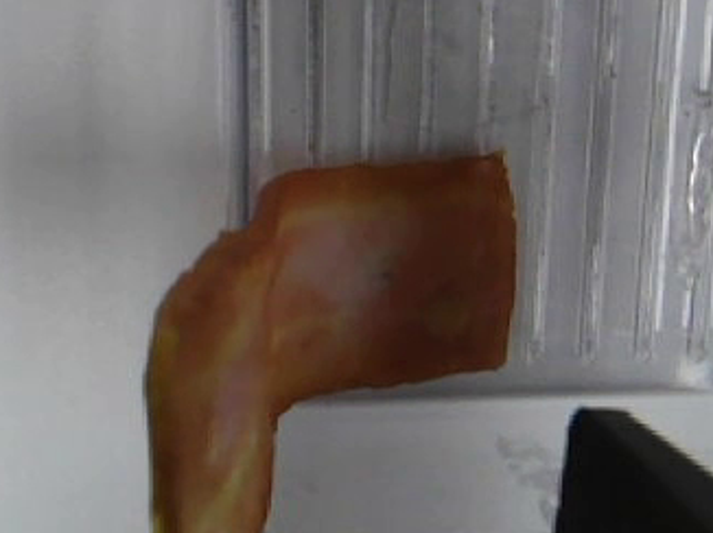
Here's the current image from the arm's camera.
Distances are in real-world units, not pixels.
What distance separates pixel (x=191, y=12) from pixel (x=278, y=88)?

0.8 inches.

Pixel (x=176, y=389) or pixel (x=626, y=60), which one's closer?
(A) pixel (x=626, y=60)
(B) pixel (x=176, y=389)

(B)

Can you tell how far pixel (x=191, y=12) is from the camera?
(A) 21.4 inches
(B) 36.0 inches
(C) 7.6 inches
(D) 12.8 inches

(C)

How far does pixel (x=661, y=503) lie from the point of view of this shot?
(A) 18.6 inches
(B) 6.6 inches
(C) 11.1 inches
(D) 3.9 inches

(D)

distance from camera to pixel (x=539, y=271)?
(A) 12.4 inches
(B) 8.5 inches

(B)

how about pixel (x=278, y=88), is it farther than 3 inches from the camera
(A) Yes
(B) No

(A)

